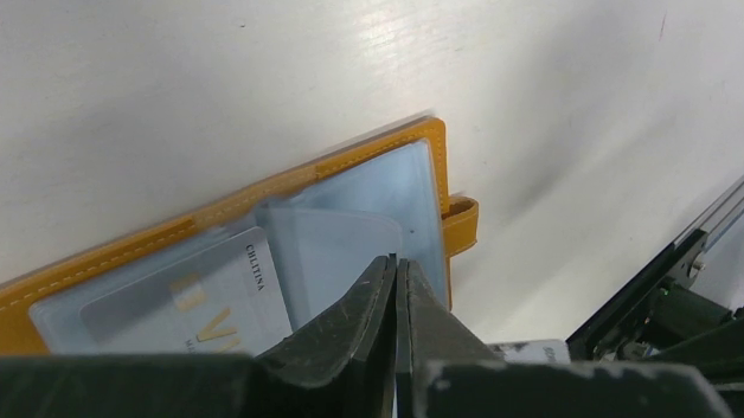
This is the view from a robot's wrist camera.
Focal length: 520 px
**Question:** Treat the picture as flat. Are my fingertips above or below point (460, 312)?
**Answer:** In the picture, the fingertips are above point (460, 312).

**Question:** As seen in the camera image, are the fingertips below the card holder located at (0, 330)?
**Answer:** No.

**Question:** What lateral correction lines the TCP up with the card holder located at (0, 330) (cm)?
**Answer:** About 10.1 centimeters left.

